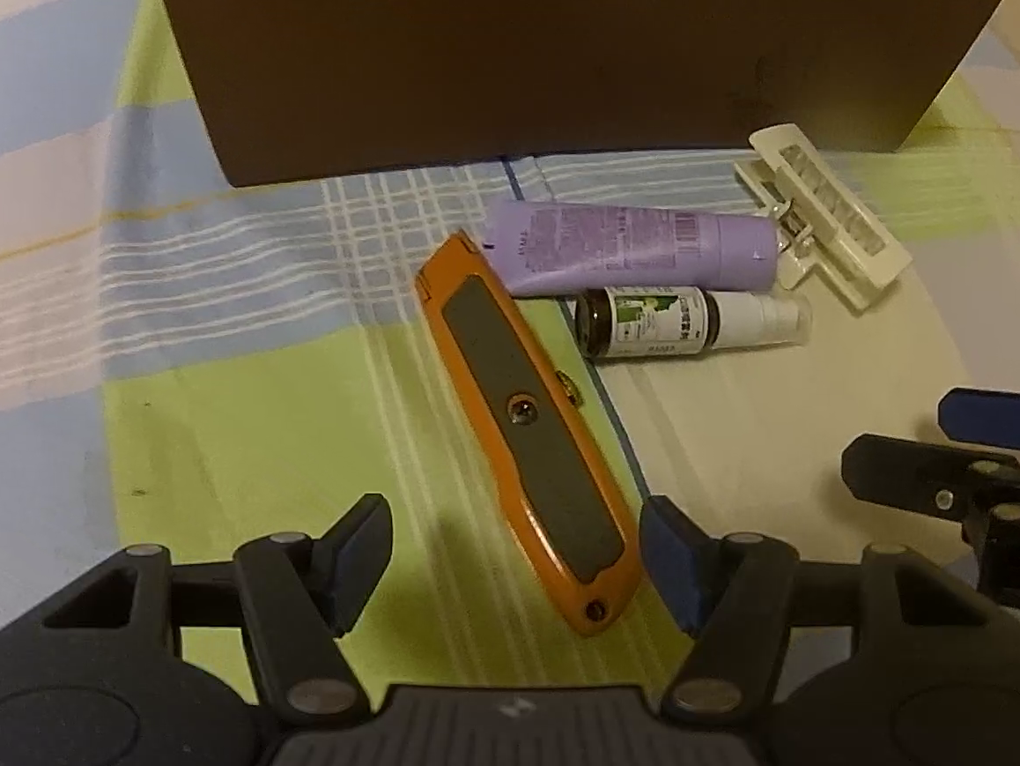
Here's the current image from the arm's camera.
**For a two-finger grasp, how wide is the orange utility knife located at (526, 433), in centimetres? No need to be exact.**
3 centimetres

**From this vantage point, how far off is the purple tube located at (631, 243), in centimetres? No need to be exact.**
23 centimetres

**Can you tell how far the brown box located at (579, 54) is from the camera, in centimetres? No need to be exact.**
22 centimetres

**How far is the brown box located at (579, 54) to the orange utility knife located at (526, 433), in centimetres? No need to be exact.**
14 centimetres

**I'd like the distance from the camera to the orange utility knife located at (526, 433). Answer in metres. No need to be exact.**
0.20 metres

